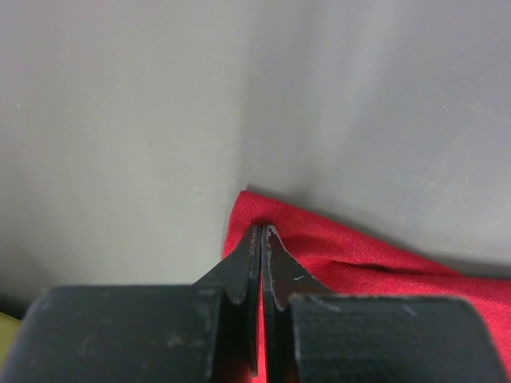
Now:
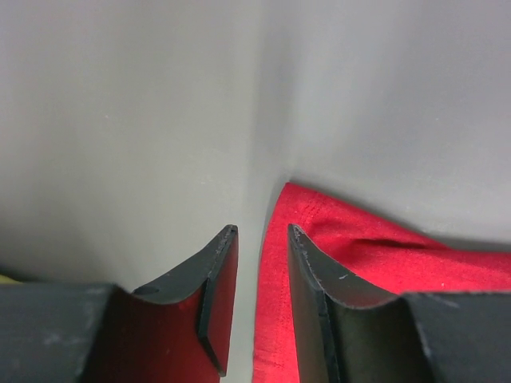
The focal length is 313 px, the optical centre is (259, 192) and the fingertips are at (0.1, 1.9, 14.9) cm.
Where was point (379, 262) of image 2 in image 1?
[362, 289]
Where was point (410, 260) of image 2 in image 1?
[403, 290]
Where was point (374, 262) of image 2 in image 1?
[355, 289]
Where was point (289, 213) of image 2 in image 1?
[246, 225]
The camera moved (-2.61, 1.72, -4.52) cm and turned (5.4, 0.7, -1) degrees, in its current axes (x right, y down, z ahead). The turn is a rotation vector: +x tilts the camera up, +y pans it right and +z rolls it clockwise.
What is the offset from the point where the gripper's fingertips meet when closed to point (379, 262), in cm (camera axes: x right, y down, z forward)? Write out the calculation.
Same point in image 1: (362, 289)
Lens distortion: small
Without the rotation = (362, 289) rotated by (-5.4, -0.7, 1) degrees = (359, 324)
Shift in y = 324 - 262 = 62 px
Pixels from centre = 324 - 192 = 132 px
Depth = (focal length * move down - pixels from centre * move ahead) / shift = (313 * 1.72 - 132 * (-4.52)) / 62 = (538.36 - (-596.64)) / 62 = 1135 / 62 = 18.3 cm
Right of the camera = (x - centre x) * depth / focal length = (379 - 259) * 18.3 / 313 = 7.0 cm
Down from the camera = (y - centre y) * depth / focal length = (262 - 192) * 18.3 / 313 = 4.1 cm
From the fingertips = (right, down, depth) - fingertips = (7.0, 4.1, 18.3) - (0.1, 1.9, 14.9) = (6.9, 2.2, 3.4) cm
If I closed now, would that point be between the fingertips? no
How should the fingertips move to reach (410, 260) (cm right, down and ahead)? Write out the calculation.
Same point in image 1: (403, 290)
Lens distortion: small
Without the rotation = (403, 290) rotated by (-5.4, -0.7, 1) degrees = (401, 325)
Shift in y = 325 - 260 = 65 px
Pixels from centre = 325 - 192 = 133 px
Depth = (focal length * move down - pixels from centre * move ahead) / shift = (313 * 1.72 - 133 * (-4.52)) / 65 = (538.36 - (-601.16)) / 65 = 1139.52 / 65 = 17.5 cm
Right of the camera = (x - centre x) * depth / focal length = (410 - 259) * 17.5 / 313 = 8.4 cm
Down from the camera = (y - centre y) * depth / focal length = (260 - 192) * 17.5 / 313 = 3.8 cm
From the fingertips = (right, down, depth) - fingertips = (8.4, 3.8, 17.5) - (0.1, 1.9, 14.9) = (8.3, 1.9, 2.6) cm
If I closed now, would that point be between the fingertips? no
